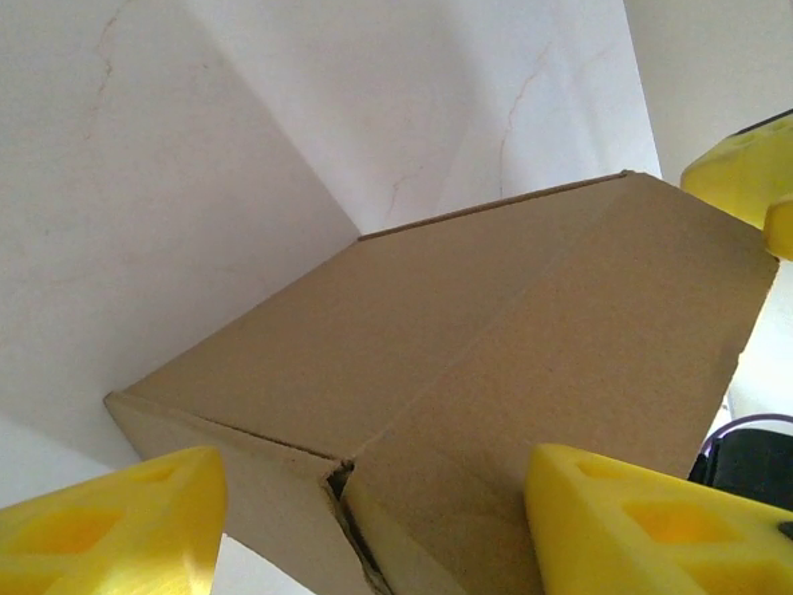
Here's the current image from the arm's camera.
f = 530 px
In this picture, how far from the camera is the paper box at (472,359)? Roughly is fine.
4 inches
The paper box at (472,359): left or right of the hand?
right
